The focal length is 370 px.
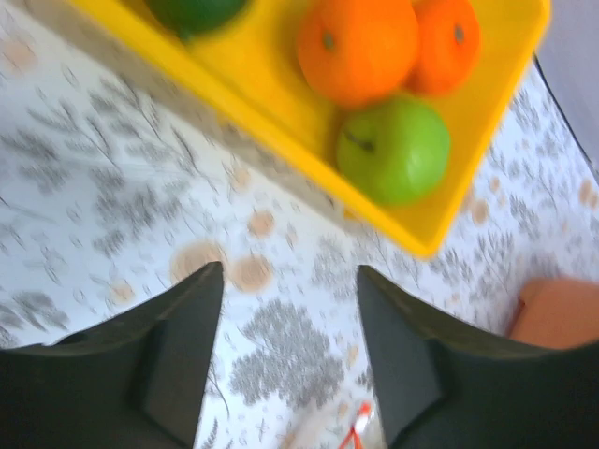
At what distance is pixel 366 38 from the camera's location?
0.205 m

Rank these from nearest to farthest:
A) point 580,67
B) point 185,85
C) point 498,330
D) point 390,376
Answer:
point 390,376, point 185,85, point 580,67, point 498,330

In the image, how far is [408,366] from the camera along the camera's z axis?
0.084 meters

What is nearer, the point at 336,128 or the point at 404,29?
the point at 404,29

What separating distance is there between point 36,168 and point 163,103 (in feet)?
0.259

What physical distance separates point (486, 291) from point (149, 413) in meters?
0.462

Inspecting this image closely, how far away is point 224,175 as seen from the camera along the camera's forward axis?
25.2cm

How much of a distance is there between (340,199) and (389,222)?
0.044 metres

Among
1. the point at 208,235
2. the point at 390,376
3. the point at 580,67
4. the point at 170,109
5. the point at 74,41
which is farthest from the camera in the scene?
the point at 580,67

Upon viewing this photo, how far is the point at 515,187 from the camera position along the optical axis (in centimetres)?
44.0

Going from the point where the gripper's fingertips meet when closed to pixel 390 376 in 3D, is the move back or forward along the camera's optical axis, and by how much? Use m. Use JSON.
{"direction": "back", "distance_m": 0.051}

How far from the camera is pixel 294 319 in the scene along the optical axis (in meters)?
0.306

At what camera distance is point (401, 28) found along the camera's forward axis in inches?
8.33

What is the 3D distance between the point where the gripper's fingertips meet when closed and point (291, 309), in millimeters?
160

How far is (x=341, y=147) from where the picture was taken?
0.265 metres

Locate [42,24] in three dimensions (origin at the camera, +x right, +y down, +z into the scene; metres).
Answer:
(-0.129, -0.105, 0.188)

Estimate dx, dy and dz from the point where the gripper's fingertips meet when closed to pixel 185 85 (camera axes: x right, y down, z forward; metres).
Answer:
(-0.050, -0.086, 0.026)

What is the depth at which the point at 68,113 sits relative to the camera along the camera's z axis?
0.200 meters

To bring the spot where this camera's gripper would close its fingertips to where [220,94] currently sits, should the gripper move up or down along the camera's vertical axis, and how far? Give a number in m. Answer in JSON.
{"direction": "up", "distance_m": 0.084}

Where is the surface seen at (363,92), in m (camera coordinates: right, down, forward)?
(0.044, -0.084, 0.226)

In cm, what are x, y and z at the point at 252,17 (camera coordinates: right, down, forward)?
(-2.6, -13.8, 23.9)

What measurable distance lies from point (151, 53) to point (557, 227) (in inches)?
22.29

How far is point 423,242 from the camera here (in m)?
0.281

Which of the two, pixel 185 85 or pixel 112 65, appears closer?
pixel 185 85

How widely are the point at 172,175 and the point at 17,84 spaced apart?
90mm

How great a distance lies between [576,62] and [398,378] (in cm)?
48.2

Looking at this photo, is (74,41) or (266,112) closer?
(74,41)
